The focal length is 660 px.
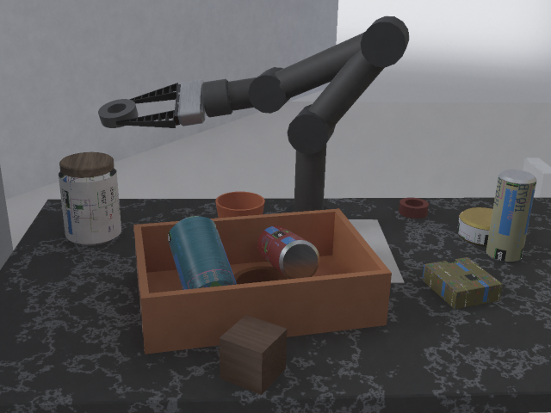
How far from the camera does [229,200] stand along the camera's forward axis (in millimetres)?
1022

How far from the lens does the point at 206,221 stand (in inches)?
33.56

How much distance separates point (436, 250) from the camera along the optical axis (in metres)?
1.028

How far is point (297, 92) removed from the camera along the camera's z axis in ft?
3.404

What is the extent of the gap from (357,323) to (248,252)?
21.6cm

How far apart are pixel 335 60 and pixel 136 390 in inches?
21.29

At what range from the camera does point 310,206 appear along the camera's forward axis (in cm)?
103.8

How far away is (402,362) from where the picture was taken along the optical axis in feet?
2.500

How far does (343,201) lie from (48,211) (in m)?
0.521

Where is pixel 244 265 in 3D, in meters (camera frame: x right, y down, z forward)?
(-0.046, 0.086, 0.962)

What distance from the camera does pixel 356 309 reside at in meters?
0.811

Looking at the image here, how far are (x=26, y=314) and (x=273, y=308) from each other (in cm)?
32.0

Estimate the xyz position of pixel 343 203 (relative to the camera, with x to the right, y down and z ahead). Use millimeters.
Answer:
(124, -5, 1195)

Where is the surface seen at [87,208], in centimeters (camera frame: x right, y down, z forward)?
(-28.2, 0.3, 98.7)

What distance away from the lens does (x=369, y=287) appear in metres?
0.802

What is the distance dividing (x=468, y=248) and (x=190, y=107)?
49.3 centimetres

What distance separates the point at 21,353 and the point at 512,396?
55.6cm

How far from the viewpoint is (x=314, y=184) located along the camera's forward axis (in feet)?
3.361
